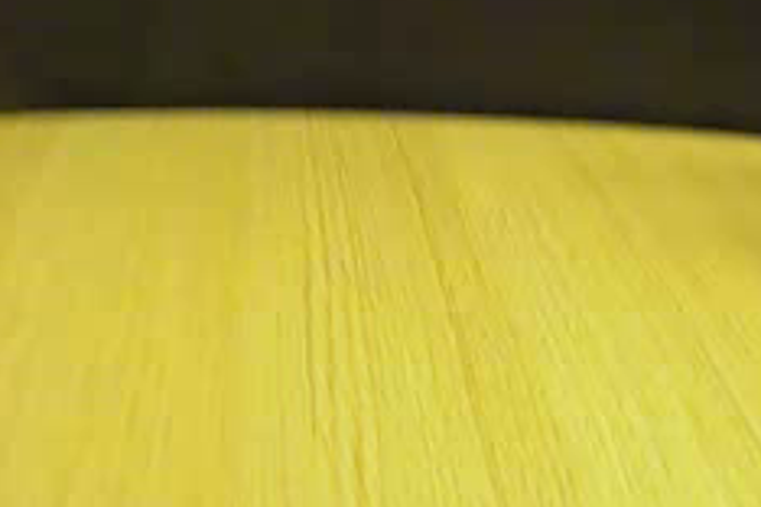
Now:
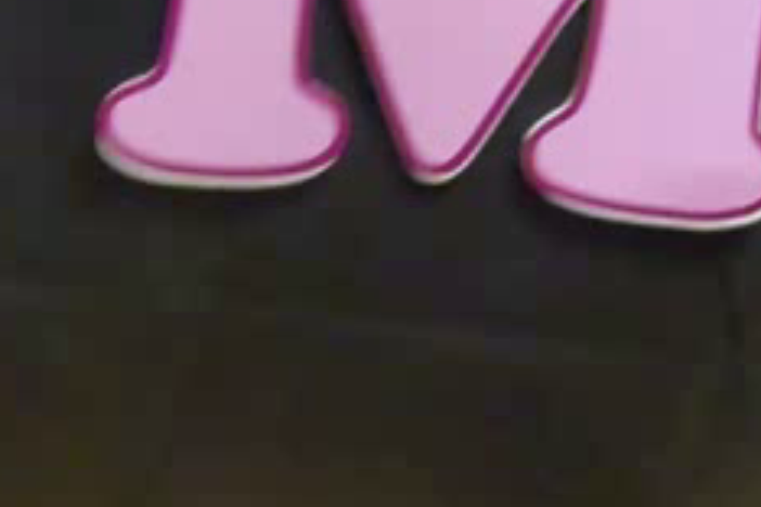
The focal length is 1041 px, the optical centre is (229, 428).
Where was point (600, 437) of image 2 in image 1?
out of view
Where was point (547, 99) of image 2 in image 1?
out of view
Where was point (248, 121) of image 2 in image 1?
out of view
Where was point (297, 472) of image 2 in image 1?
out of view
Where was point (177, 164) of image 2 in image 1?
out of view
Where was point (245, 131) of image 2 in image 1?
out of view
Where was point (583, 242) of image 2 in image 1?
out of view
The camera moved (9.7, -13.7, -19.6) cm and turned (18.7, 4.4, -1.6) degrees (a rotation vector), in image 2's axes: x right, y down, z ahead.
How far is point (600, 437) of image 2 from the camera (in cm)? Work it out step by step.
Match in image 1: out of view, so can't triangulate
Depth ~ 59.5 cm
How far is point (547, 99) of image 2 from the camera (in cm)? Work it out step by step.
Match in image 1: out of view, so can't triangulate
Depth ~ 48.1 cm
